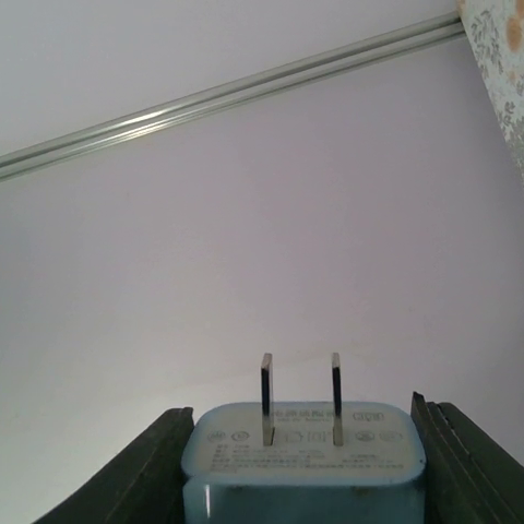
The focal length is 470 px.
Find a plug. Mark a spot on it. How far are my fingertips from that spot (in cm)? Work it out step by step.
Where the fingertips would meet: pixel (310, 432), depth ≈ 9.5 cm
Plug: pixel (317, 463), depth ≈ 7.5 cm
Forward = object depth - fingertip depth = 7.5 - 9.5 = -2.0 cm
Right of the fingertips ≈ 0.1 cm
Down from the fingertips ≈ -0.2 cm
Distance = √(forward² + right² + down²) = √((-2.0)² + 0.1² + (-0.2)²) = 2.0 cm
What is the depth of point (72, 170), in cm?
79.5
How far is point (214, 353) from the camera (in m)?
0.727
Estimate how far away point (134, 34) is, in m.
0.594
